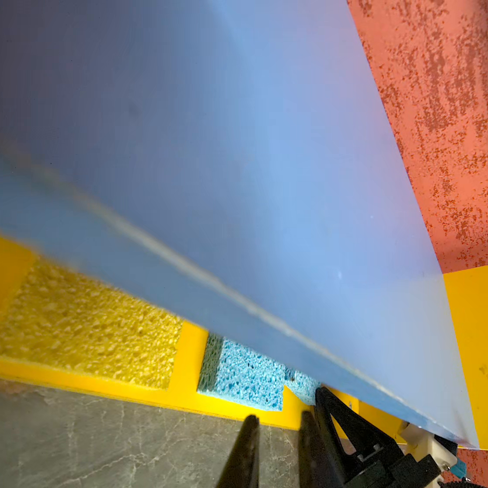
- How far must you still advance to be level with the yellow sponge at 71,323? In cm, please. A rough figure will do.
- I'd say 4 cm.
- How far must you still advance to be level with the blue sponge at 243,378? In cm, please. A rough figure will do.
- I'd say 8 cm.
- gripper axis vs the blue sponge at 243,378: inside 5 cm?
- No
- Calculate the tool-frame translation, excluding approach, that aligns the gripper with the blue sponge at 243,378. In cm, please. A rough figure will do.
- It's 3 cm to the left and 7 cm down in the gripper's frame.
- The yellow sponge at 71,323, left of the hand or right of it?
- From what I can see, left.
